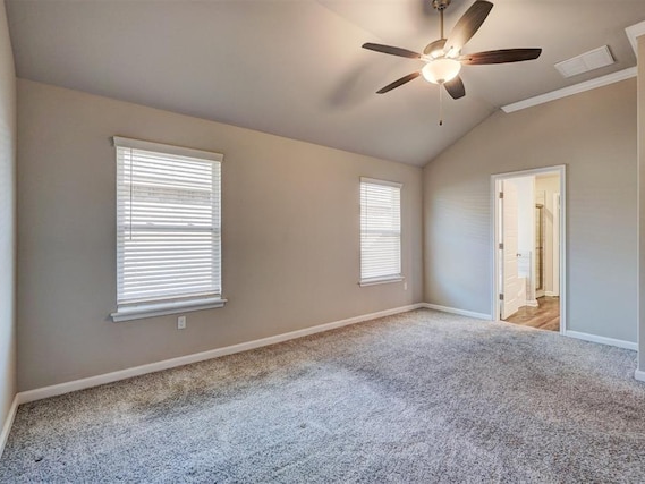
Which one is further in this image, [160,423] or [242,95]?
[242,95]

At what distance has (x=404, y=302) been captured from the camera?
5.51 metres

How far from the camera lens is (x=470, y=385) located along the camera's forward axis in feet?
9.16

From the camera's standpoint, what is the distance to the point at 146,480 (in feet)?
5.74

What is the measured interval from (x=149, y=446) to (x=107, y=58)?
9.17ft

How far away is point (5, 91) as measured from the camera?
7.13 ft

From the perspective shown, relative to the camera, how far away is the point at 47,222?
264 centimetres

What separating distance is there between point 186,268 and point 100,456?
1687 mm

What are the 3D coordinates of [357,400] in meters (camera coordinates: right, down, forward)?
(0.27, 1.23, 2.57)

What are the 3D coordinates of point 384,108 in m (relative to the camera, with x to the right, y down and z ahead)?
(0.77, -1.64, 4.05)

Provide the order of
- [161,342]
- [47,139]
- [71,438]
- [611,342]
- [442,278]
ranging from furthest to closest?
[442,278] → [611,342] → [161,342] → [47,139] → [71,438]

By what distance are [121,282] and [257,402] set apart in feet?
5.26

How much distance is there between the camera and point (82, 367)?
2788mm

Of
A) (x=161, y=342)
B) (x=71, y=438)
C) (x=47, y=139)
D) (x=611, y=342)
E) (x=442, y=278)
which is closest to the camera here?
(x=71, y=438)

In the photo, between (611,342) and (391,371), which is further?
(611,342)

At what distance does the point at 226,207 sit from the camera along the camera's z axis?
3.55 m

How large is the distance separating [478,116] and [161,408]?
516 cm

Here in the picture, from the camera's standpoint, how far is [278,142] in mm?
3974

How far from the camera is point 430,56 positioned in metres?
2.34

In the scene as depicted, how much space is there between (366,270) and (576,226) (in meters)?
2.72

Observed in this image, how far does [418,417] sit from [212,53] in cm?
326

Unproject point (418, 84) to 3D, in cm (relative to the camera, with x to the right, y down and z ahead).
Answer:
(111, -181, 380)

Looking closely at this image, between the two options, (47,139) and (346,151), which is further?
(346,151)
